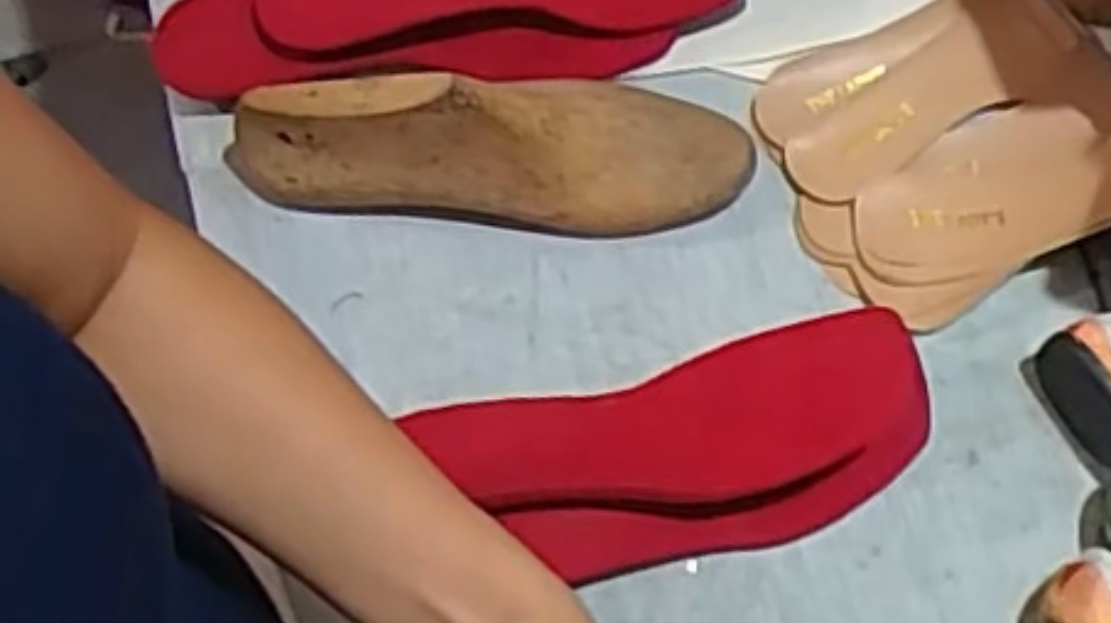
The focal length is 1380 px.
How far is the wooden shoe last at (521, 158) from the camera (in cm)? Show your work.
Endpoints: (228, 144), (754, 168)
Real span: about 24.2 cm
Span in the image = sqrt((754 - 228)^2 + (168 - 144)^2) = 527 px
Distance from the camera = focal length * real span / span in the image = 1380 * 24.2 / 527 = 63.4 cm
